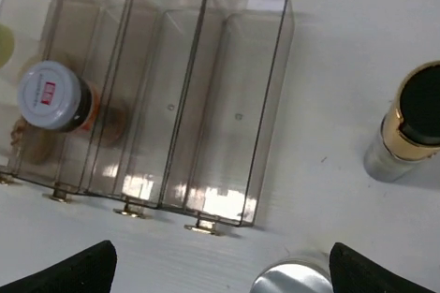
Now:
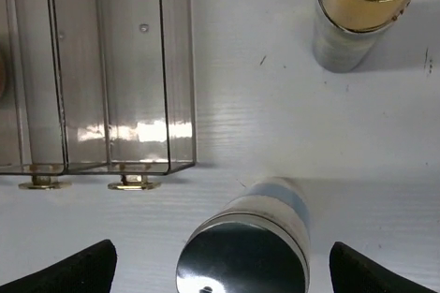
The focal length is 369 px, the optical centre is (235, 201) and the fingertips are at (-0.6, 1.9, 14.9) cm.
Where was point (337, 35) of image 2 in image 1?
[387, 157]
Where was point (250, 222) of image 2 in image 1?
[305, 268]
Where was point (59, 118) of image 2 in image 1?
[165, 167]
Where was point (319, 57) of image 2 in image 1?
[368, 167]
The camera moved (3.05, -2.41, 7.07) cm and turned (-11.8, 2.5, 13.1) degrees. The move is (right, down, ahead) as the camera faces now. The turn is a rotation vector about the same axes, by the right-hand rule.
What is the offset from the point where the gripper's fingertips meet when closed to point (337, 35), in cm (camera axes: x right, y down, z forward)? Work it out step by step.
In image 1: (387, 157)
Lens distortion: small
Without the rotation = (387, 157) rotated by (11.8, -2.5, -13.1) degrees = (353, 45)
Disparity in x = 353 - 337 = 16 px
Pixels from centre = 353 - 235 = 118 px
Depth = (focal length * move right - pixels from centre * move ahead) / disparity = (369 * 3.05 - 118 * 7.07) / 16 = (1125.45 - 834.26) / 16 = 291.19 / 16 = 18.2 cm
Right of the camera = (x - centre x) * depth / focal length = (337 - 235) * 18.2 / 369 = 5.0 cm
Down from the camera = (y - centre y) * depth / focal length = (35 - 201) * 18.2 / 369 = -8.2 cm
Offset = (right, down, depth) - fingertips = (5.0, -8.2, 18.2) - (-0.6, 1.9, 14.9) = (5.6, -10.1, 3.3) cm
If I closed now, would that point be between the fingertips? no
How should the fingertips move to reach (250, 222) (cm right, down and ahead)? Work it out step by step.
In image 1: (305, 268)
Lens distortion: small
Without the rotation = (305, 268) rotated by (11.8, -2.5, -13.1) degrees = (292, 176)
Disparity in y = 176 - 222 = -46 px
Pixels from centre = 176 - 201 = -25 px
Depth = (focal length * move down - pixels from centre * move ahead) / disparity = (369 * (-2.41) - (-25) * 7.07) / (-46) = (-889.29 - (-176.75)) / (-46) = -712.54 / (-46) = 15.5 cm
Right of the camera = (x - centre x) * depth / focal length = (250 - 235) * 15.5 / 369 = 0.6 cm
Down from the camera = (y - centre y) * depth / focal length = (222 - 201) * 15.5 / 369 = 0.9 cm
Offset = (right, down, depth) - fingertips = (0.6, 0.9, 15.5) - (-0.6, 1.9, 14.9) = (1.2, -1.0, 0.6) cm
If I closed now, would that point be between the fingertips? maybe
